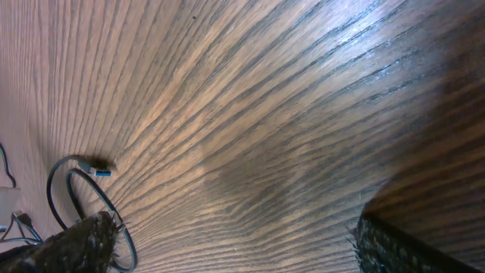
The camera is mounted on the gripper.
To line up with the distant coil at pixel (50, 191), the gripper must shift left.
The blue-tipped plug at pixel (102, 171) lies ahead of the gripper tips, along the gripper axis, by 11 cm.
The side of the gripper that the blue-tipped plug at pixel (102, 171) is on is the left.
To be level with the distant coil at pixel (50, 191), the gripper must still advance 21 cm.
